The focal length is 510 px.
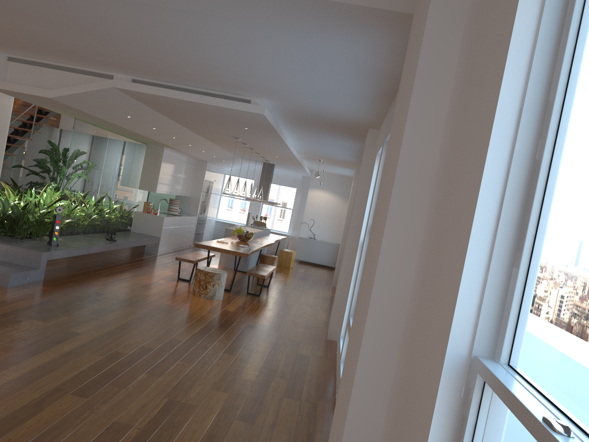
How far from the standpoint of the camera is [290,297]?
29.3 feet

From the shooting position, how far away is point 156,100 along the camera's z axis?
6.28 metres

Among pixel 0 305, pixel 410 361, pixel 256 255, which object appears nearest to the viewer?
pixel 410 361

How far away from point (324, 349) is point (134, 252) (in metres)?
5.71

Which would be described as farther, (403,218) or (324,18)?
(324,18)

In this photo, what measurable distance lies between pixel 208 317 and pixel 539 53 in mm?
5770

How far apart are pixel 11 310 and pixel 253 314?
301 centimetres

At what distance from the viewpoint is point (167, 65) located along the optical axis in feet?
16.7

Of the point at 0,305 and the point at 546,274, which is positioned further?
the point at 0,305

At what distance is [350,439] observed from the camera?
1.75 m

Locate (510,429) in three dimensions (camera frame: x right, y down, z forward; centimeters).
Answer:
(38, 36, 89)

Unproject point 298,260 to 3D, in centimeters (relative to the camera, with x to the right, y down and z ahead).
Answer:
(11, 118, 1507)

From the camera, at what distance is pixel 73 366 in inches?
158

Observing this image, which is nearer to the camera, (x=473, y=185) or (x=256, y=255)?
(x=473, y=185)

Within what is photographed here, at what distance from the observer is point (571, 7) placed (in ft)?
3.44

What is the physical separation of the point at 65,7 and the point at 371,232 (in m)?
3.03

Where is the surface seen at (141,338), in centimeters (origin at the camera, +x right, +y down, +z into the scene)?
(-152, 116, 506)

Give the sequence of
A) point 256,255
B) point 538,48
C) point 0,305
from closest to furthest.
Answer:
point 538,48 → point 0,305 → point 256,255

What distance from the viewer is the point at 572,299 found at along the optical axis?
840 millimetres

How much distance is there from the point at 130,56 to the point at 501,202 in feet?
15.4

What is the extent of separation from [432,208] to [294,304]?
690 cm

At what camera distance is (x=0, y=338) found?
170 inches

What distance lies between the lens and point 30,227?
7.25m
